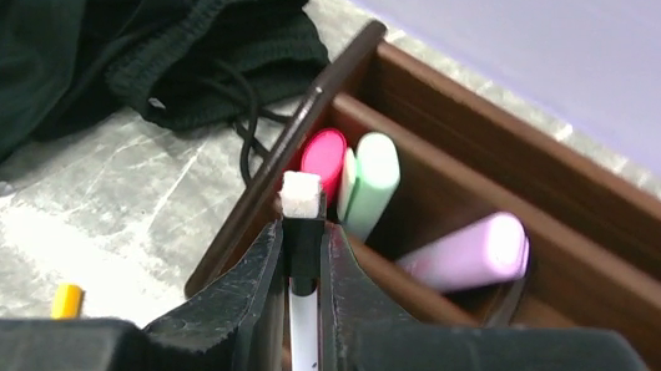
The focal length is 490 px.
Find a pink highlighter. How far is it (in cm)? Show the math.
Position in the image: (484, 253)
Edges: (455, 233), (479, 286)
Span in pixels = √((479 - 455)² + (286 - 233)²) = 58 px
True span ≈ 2.2 cm
Distance = focal length × true span / span in pixels = 490 × 2.2 / 58 = 18.6 cm
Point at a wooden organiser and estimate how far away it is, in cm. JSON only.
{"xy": [620, 262], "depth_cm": 17.9}
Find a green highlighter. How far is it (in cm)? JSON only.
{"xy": [371, 172], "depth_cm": 18.2}
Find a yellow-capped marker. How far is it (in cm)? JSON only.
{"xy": [66, 305], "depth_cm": 26.4}
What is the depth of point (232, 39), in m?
0.336
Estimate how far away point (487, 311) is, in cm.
18.2
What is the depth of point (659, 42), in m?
0.298
